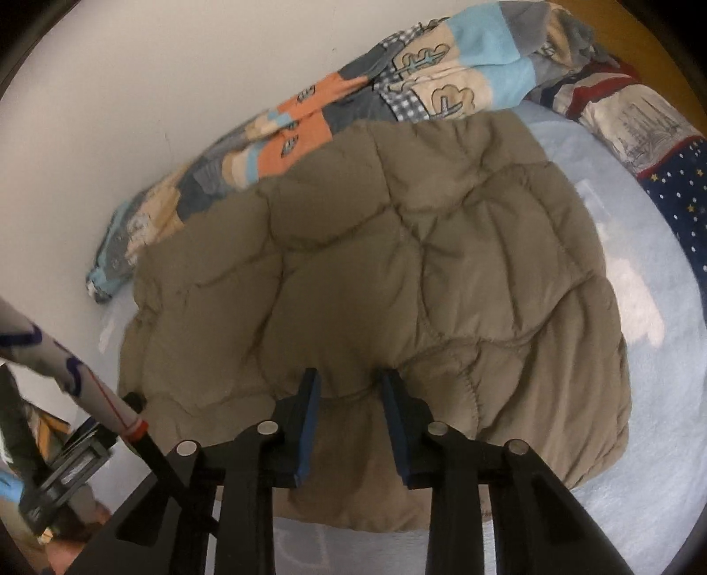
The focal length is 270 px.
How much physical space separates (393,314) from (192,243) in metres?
0.197

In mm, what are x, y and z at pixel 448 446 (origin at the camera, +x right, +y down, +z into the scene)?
(28, 40, 66)

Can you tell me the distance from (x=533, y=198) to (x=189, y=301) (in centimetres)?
27.8

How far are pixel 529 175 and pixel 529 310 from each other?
10.4cm

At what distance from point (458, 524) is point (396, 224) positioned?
0.520 feet

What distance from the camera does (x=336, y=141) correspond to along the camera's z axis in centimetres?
18.6

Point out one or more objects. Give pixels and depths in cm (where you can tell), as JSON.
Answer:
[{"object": "star-patterned pillow", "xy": [676, 190]}, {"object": "rolled patchwork blanket", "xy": [309, 133], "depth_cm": 42.3}, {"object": "olive-brown quilted jacket", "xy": [398, 266], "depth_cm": 15.4}, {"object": "light blue bed sheet", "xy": [663, 398]}]

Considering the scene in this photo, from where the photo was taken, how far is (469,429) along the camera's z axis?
11.6 centimetres

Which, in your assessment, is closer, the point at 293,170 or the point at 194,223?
the point at 293,170

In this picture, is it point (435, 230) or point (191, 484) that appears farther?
point (435, 230)

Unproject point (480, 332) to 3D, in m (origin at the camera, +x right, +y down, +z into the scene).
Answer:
(0.071, 0.015, 0.135)

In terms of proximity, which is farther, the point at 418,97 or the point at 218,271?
the point at 418,97

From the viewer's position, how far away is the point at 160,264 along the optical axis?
0.233 meters

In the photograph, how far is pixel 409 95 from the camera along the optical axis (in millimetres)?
357

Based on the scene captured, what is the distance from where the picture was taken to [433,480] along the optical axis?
0.062m

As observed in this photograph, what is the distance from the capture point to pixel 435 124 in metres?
0.176

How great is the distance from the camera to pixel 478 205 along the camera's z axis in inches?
6.12

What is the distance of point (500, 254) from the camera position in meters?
0.141
